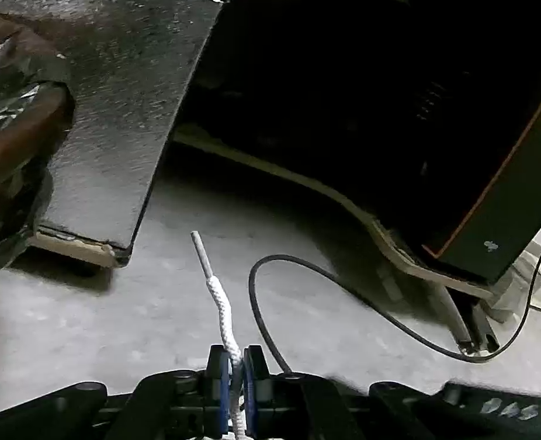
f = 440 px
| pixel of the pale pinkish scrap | Can't see any pale pinkish scrap. |
| pixel of the dark desk panel | (100, 48) |
| the point at (9, 150) z distance from camera (cm) | 14.8 |
| estimated depth of the point at (14, 272) (cm) | 41.1 |
